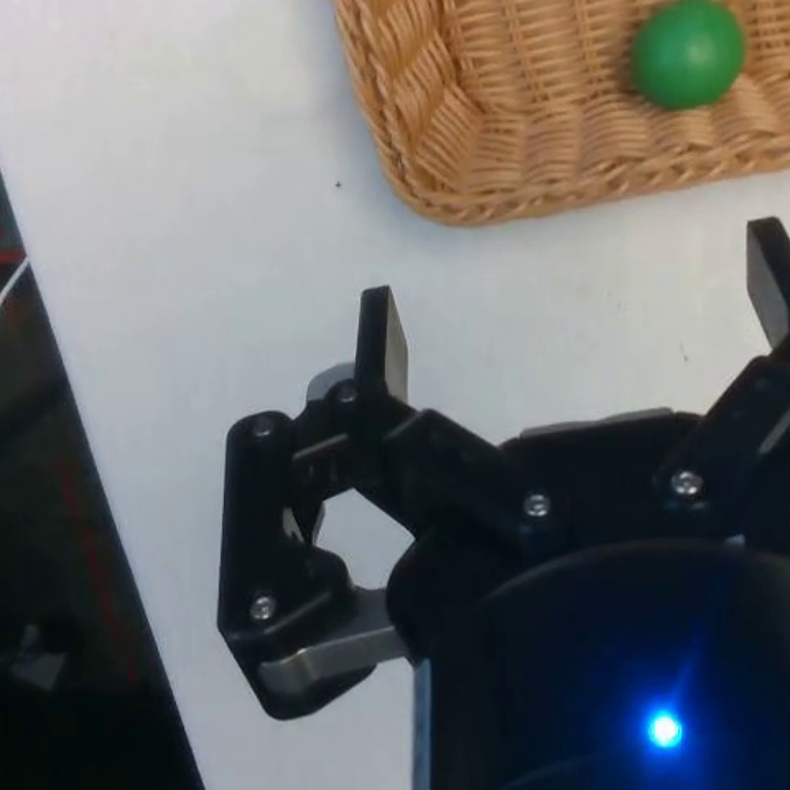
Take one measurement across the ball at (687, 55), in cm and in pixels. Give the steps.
Physical size ≈ 4.4 cm
Edge pixels: (631, 55), (746, 55)
Size in the image = 746 - 631 = 115 px
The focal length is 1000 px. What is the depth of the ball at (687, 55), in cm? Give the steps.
Depth = focal length * physical size / size in the image = 1000 * 4.4 / 115 = 38.3 cm
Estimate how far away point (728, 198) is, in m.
0.457
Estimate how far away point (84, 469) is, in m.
1.564
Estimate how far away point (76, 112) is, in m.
0.487
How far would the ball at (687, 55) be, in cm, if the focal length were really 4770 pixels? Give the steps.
Depth = focal length * physical size / size in the image = 4770 * 4.4 / 115 = 182.5 cm
